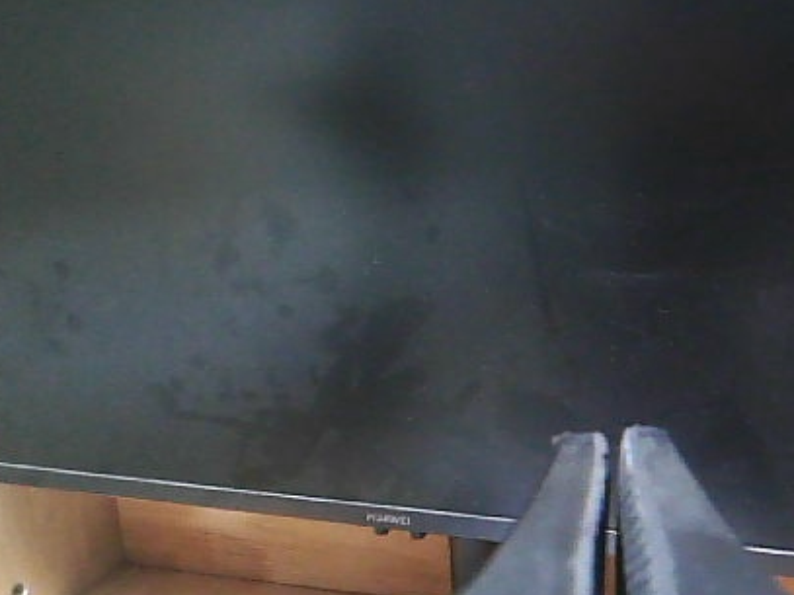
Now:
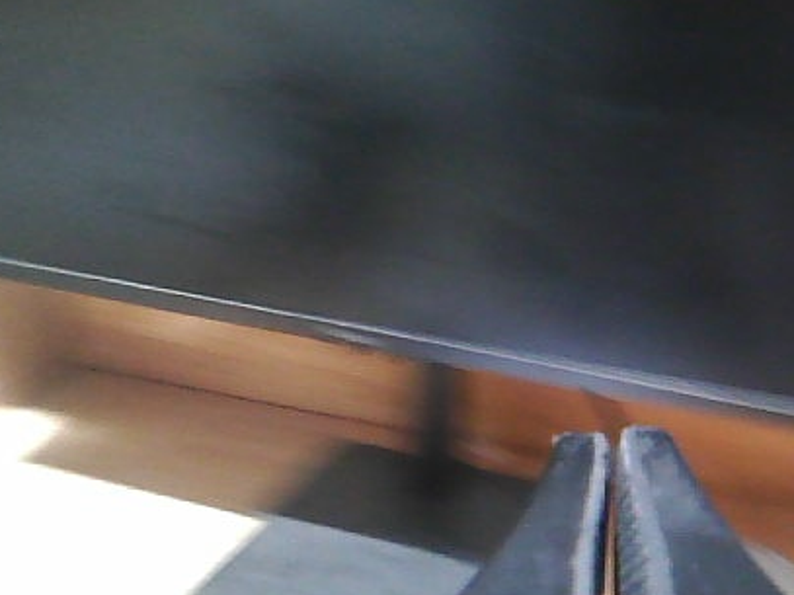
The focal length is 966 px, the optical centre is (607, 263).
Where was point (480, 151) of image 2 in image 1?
[494, 324]
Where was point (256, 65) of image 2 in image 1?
[278, 263]
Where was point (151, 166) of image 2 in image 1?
[183, 367]
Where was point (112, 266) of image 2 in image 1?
[149, 467]
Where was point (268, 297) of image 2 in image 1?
[299, 485]
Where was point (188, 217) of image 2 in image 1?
[219, 413]
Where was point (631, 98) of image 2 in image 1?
[633, 262]
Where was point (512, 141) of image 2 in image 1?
[523, 312]
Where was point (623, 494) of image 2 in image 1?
on the gripper
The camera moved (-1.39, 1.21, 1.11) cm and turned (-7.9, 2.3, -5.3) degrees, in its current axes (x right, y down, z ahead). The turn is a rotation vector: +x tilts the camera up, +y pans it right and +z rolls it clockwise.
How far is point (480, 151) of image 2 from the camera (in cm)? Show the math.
Match in image 1: (494, 324)
Lens distortion: small
Without the rotation = (494, 324) rotated by (7.9, -2.3, 5.3) degrees = (455, 178)
Shift in y = 178 - 151 = 27 px
Pixels from centre = 178 - 263 = -85 px
Depth = (focal length × move down - pixels from centre × move ahead) / shift = (966 × 1.21 - (-85) × 1.11) / 27 = (1168.86 - (-94.35)) / 27 = 1263.21 / 27 = 46.8 cm
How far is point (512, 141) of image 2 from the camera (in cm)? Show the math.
Match in image 1: (523, 312)
Lens distortion: small
Without the rotation = (523, 312) rotated by (7.9, -2.3, 5.3) degrees = (485, 169)
Shift in y = 169 - 141 = 28 px
Pixels from centre = 169 - 263 = -94 px
Depth = (focal length × move down - pixels from centre × move ahead) / shift = (966 × 1.21 - (-94) × 1.11) / 28 = (1168.86 - (-104.34)) / 28 = 1273.2 / 28 = 45.5 cm
